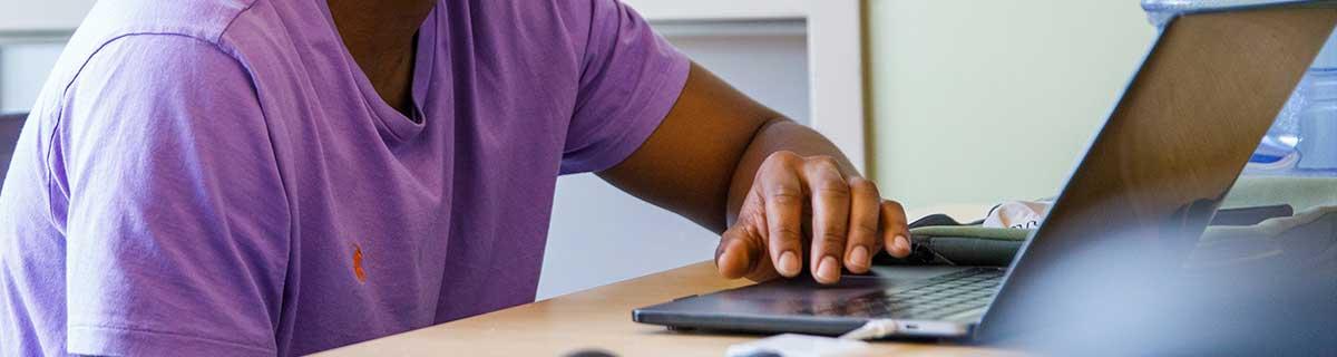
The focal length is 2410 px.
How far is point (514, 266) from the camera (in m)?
1.764
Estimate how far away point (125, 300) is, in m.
1.284
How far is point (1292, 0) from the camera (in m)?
1.144
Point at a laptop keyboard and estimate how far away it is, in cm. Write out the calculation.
Position in the image: (923, 297)
Opposite edges: (804, 314), (997, 283)
Apparent size = √((997 − 804)² + (314 − 283)²) = 195 px
Physical size ≈ 10.5 cm
Distance from the camera = focal length × physical size ÷ apparent size = 2410 × 10.5 ÷ 195 = 129.8 cm
